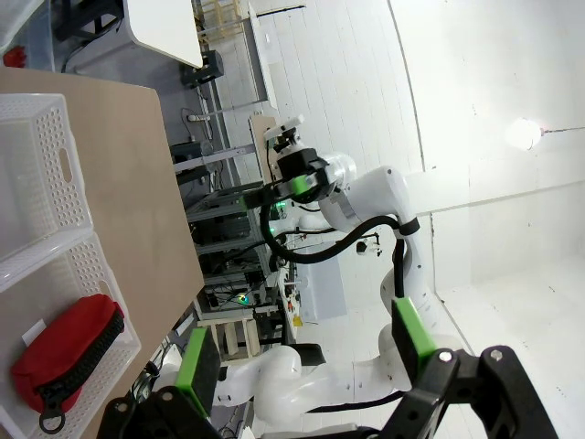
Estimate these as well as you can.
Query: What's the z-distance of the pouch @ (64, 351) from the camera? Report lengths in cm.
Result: 32.8
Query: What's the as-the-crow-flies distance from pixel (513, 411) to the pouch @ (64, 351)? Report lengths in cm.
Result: 45.0
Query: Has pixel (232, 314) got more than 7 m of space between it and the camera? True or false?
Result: false
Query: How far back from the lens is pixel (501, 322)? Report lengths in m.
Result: 3.402
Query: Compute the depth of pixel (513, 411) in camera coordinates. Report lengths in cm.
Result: 6.8
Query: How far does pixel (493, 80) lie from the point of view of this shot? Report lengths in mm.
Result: 3538
